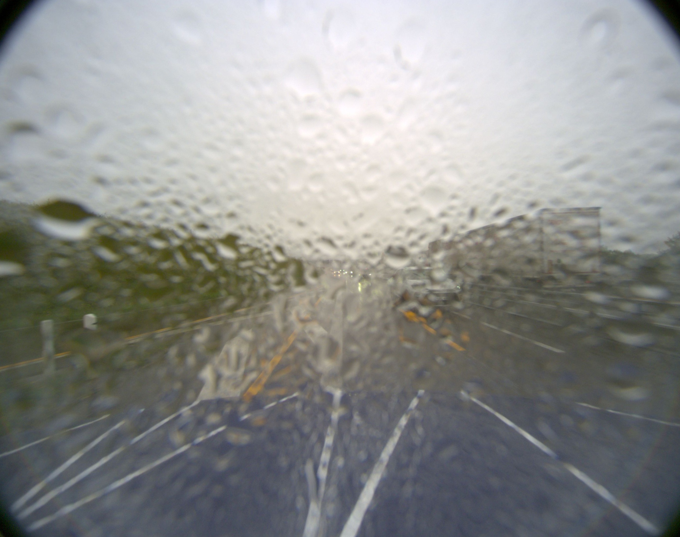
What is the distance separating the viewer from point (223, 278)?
2336cm

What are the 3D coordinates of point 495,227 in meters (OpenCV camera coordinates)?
(8.81, -2.47, 13.60)

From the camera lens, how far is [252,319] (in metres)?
8.61

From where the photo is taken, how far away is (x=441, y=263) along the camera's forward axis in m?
21.3

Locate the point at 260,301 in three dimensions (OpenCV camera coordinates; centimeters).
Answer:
(-460, 172, 1364)

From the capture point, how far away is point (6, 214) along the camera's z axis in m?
14.2

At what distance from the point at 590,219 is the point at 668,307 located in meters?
3.99

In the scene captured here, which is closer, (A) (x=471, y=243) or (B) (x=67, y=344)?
(B) (x=67, y=344)

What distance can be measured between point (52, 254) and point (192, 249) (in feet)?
36.9

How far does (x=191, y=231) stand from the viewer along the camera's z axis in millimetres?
28376

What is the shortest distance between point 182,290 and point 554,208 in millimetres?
21986

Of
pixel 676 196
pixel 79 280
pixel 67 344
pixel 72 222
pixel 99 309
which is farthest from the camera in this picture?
pixel 72 222

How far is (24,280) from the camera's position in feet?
37.3

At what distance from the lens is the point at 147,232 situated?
21.8m

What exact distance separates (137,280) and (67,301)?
416 centimetres

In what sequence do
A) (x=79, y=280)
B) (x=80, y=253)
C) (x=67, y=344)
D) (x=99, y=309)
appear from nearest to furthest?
1. (x=67, y=344)
2. (x=99, y=309)
3. (x=79, y=280)
4. (x=80, y=253)

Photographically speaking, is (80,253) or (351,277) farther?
(351,277)

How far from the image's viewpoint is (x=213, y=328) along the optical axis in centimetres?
732

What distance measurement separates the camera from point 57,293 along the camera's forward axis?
38.8 ft

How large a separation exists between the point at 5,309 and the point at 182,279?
922 cm

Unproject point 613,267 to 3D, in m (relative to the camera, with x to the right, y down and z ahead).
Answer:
(10.27, -0.14, 9.01)

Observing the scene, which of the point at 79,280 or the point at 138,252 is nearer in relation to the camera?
the point at 79,280

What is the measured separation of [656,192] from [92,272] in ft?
88.2
